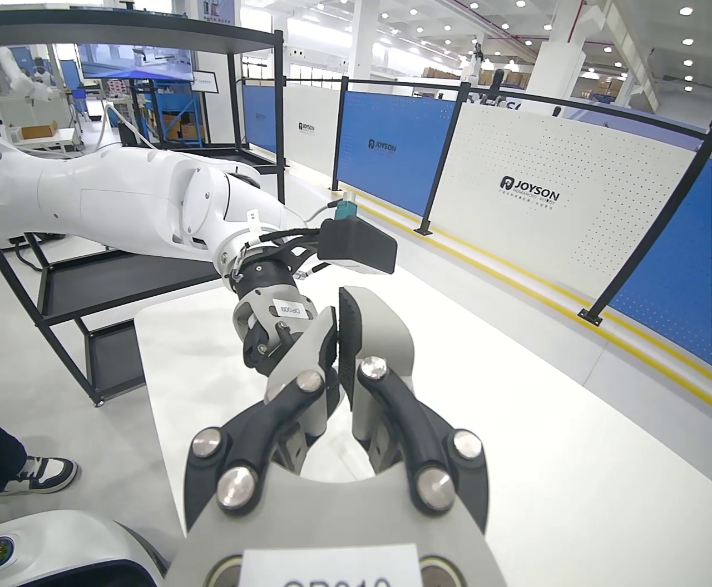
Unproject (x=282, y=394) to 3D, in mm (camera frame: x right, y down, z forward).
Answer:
(-18, 31, 78)

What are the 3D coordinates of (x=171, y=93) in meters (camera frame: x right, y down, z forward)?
(-1.596, -1.766, 2.386)

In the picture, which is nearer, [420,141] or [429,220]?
[420,141]

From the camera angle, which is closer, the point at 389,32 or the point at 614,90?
the point at 614,90

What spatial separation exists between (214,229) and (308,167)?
9.176 ft

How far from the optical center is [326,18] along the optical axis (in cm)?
474.2

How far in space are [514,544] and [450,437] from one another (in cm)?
33.8

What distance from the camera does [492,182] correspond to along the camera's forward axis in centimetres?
166.7

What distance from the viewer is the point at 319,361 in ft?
0.315

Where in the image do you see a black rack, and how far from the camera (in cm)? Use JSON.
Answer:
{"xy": [72, 310], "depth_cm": 65.5}

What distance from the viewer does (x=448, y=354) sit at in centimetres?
47.4

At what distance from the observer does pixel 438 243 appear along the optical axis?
80.16 inches

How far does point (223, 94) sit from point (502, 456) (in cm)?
334.3

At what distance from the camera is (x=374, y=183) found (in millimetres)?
2308

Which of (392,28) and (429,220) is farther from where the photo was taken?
(392,28)

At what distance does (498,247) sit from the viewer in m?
1.831

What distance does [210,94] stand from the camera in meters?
2.519

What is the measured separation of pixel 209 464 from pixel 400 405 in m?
0.050
